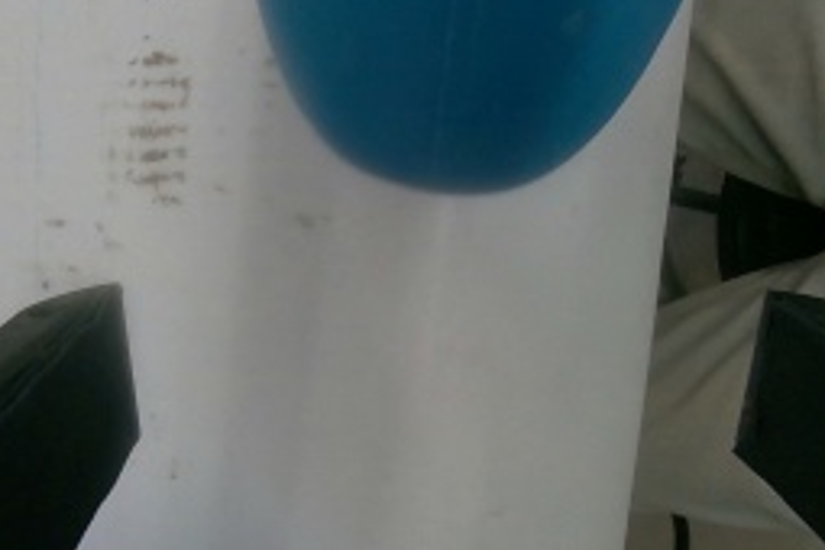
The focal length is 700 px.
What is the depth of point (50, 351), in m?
0.079
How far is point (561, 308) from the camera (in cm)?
32.2
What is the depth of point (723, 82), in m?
0.441
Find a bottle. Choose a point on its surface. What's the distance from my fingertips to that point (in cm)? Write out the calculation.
Where the fingertips would meet: at (426, 341), depth ≈ 11.4 cm
Bottle: at (480, 37), depth ≈ 6.9 cm
Forward = object depth - fingertip depth = 6.9 - 11.4 = -4.5 cm
Right of the fingertips ≈ 0.2 cm
Down from the fingertips ≈ -3.3 cm
Distance = √(forward² + right² + down²) = √((-4.5)² + 0.2² + (-3.3)²) = 5.6 cm
